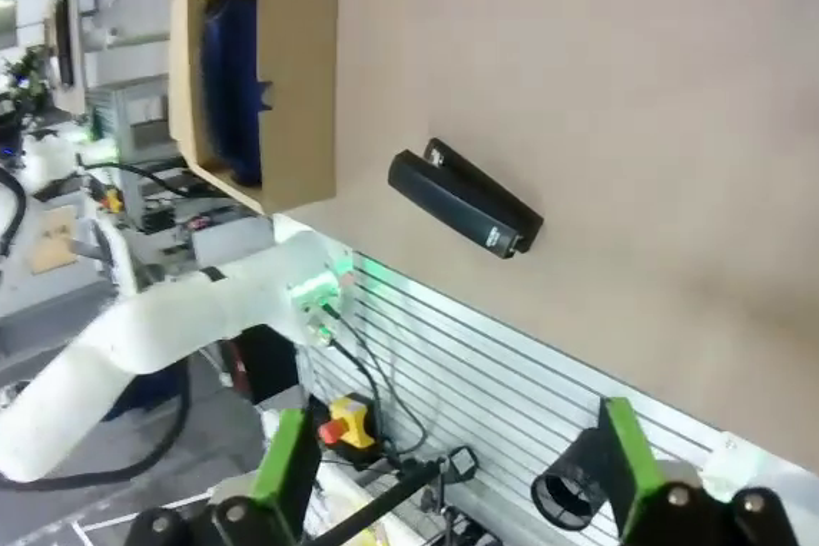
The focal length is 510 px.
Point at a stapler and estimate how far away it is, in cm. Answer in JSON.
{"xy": [464, 199], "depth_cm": 36.2}
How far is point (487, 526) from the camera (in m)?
0.77
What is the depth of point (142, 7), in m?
2.97
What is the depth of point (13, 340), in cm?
377.2
